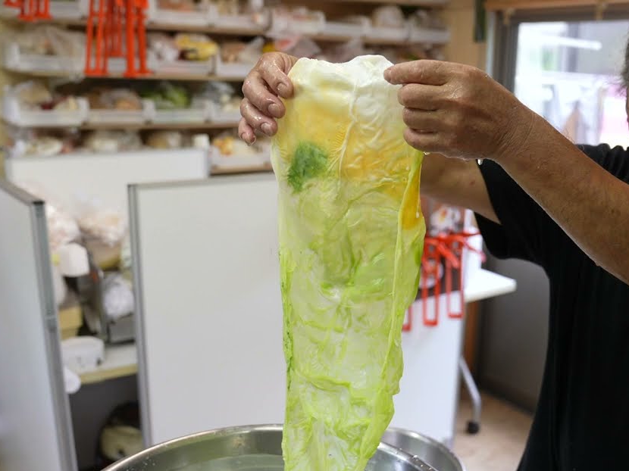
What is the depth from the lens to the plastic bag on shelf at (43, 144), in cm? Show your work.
Opposite edges: (9, 142), (74, 144)
True size across the view: about 29.6 cm
Size in pixels = sqrt((74 - 9)^2 + (144 - 142)^2) = 65 px
Focal length: about 730 px
Depth = focal length * true size / size in pixels = 730 * 29.6 / 65 = 332.4 cm
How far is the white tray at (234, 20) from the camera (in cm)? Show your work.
Opposite edges: (208, 23), (270, 21)
True size across the view: about 30.3 cm
Size in pixels = sqrt((270 - 208)^2 + (23 - 21)^2) = 62 px
Depth = focal length * true size / size in pixels = 730 * 30.3 / 62 = 356.8 cm
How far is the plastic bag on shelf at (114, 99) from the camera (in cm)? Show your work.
Opposite edges: (87, 99), (141, 99)
True size across the view: about 25.3 cm
Size in pixels = 141 - 87 = 54 px
Depth = focal length * true size / size in pixels = 730 * 25.3 / 54 = 342.0 cm
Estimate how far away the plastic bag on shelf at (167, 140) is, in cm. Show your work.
Opposite edges: (144, 139), (184, 139)
True size across the view: about 19.8 cm
Size in pixels = 184 - 144 = 40 px
Depth = focal length * true size / size in pixels = 730 * 19.8 / 40 = 361.4 cm
